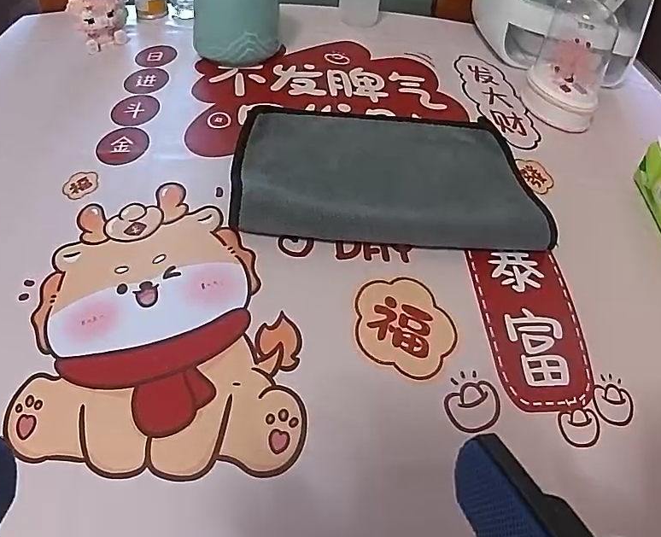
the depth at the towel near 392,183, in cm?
48.9 centimetres
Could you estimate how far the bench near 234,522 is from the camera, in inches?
11.5 inches
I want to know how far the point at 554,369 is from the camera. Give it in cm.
39.4 centimetres
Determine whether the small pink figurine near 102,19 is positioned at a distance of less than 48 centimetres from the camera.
No
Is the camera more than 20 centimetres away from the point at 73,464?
Yes
